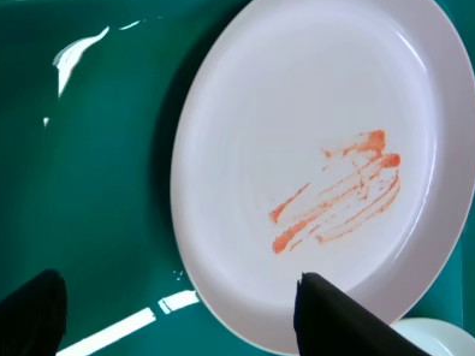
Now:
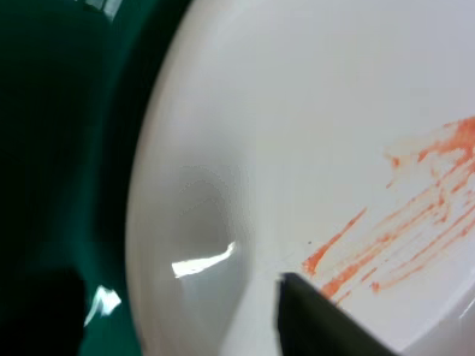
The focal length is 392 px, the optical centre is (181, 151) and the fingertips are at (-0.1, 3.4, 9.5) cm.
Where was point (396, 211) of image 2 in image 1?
[330, 187]
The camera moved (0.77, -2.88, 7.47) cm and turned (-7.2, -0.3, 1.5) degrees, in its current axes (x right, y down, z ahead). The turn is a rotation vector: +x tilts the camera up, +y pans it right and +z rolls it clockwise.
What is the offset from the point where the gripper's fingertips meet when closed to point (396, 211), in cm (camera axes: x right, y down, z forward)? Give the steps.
In image 1: (330, 187)
Lens distortion: small
Without the rotation = (330, 187) rotated by (7.2, 0.3, -1.5) degrees = (332, 134)
Shift in y = 134 − 211 = -77 px
Pixels from centre = 134 − 151 = -17 px
Depth = (focal length × move down − pixels from centre × move ahead) / shift = (392 × (-2.88) − (-17) × 7.47) / (-77) = (-1128.96 − (-126.99)) / (-77) = -1001.97 / (-77) = 13.0 cm
Right of the camera = (x − centre x) × depth / focal length = (396 − 181) × 13.0 / 392 = 7.1 cm
Down from the camera = (y − centre y) × depth / focal length = (211 − 151) × 13.0 / 392 = 2.0 cm
Offset = (right, down, depth) − fingertips = (7.1, 2.0, 13.0) − (-0.1, 3.4, 9.5) = (7.2, -1.4, 3.5) cm
If I closed now, would that point be between the fingertips? no
